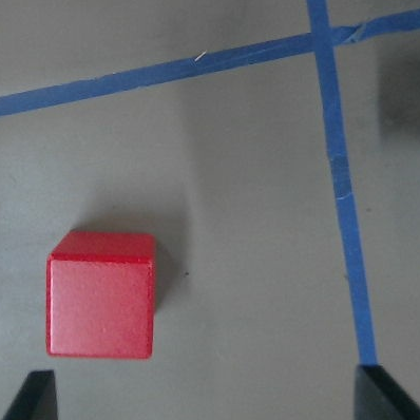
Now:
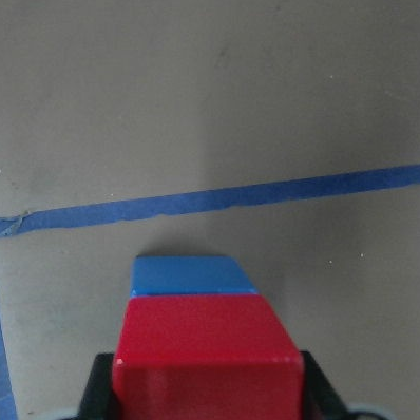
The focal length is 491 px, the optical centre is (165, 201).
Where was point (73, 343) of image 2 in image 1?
[407, 141]
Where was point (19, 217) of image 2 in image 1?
[362, 24]
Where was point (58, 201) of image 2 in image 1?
[396, 6]
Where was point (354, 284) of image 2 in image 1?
out of view
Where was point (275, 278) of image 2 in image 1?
out of view
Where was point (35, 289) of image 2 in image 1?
[374, 91]
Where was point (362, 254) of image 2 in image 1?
out of view
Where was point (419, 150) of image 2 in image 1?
out of view
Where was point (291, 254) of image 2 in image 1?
out of view
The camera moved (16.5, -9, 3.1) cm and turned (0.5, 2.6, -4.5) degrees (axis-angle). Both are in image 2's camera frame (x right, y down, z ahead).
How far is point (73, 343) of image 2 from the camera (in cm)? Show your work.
Same point in image 1: (407, 141)
Lens distortion: small
Corrected for the turn = (407, 141) rotated by (-0.5, -2.6, 4.5) degrees = (383, 164)
Disparity in x = 383 - 73 = 310 px
Pixels from centre = 383 - 165 = 218 px
Depth = (focal length × move right - pixels from centre × move ahead) / disparity = (491 × 16.5 - 218 × 3.1) / 310 = (8101.5 - 675.8) / 310 = 7425.7 / 310 = 24.0 cm
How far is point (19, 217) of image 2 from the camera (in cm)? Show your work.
Same point in image 1: (362, 24)
Lens distortion: small
Corrected for the turn = (362, 24) rotated by (-0.5, -2.6, 4.5) degrees = (349, 47)
Disparity in x = 349 - 19 = 330 px
Pixels from centre = 349 - 165 = 184 px
Depth = (focal length × move right - pixels from centre × move ahead) / disparity = (491 × 16.5 - 184 × 3.1) / 330 = (8101.5 - 570.4) / 330 = 7531.1 / 330 = 22.8 cm
